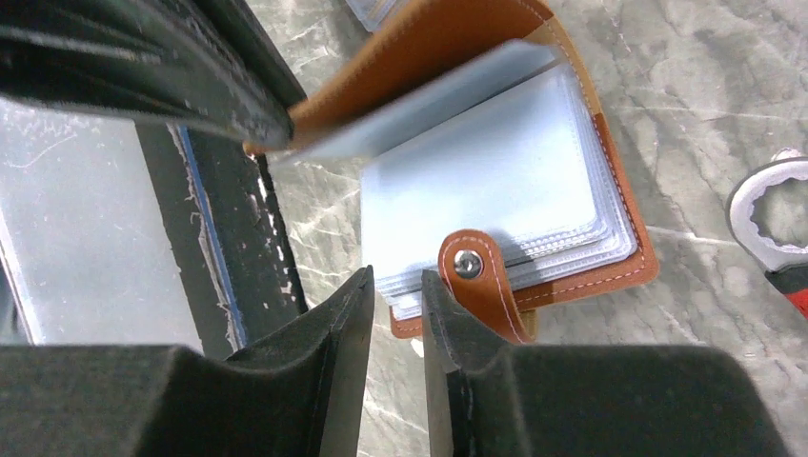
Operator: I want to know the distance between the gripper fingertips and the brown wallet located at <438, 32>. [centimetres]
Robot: 8.2
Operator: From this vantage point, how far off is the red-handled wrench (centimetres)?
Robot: 12.0
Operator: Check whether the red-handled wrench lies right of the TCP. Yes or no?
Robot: Yes
